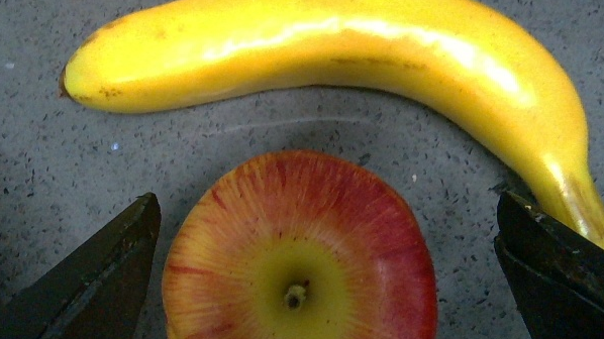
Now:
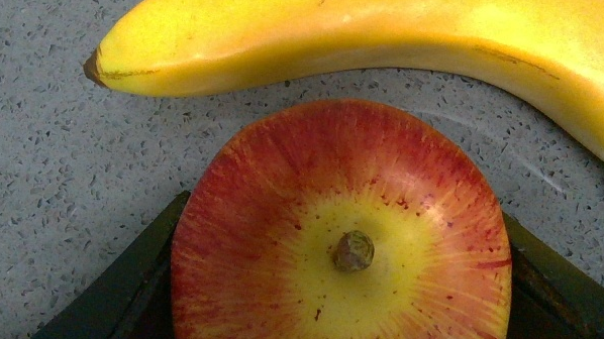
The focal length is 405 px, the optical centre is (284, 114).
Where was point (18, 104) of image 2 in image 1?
out of view
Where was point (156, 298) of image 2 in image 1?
on the gripper
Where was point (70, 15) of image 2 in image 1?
out of view
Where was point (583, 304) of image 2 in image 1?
on the gripper
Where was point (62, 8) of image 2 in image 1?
out of view
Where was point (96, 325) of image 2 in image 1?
on the gripper
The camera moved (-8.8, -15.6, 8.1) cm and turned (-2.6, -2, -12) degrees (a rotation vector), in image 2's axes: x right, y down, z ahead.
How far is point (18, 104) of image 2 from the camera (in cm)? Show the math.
Same point in image 1: out of view, so can't triangulate
Depth ≈ 14.5 cm
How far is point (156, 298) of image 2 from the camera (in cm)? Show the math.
Same point in image 1: it moves with the camera, so can't triangulate
Depth ≈ 6.8 cm
